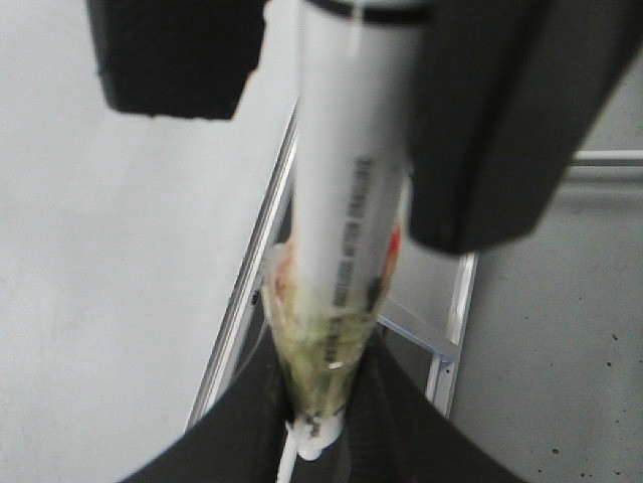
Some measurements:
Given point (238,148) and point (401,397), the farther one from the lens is point (238,148).
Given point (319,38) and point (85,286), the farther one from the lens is point (85,286).
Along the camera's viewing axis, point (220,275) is 276 mm out.
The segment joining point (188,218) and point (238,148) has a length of 53 mm.
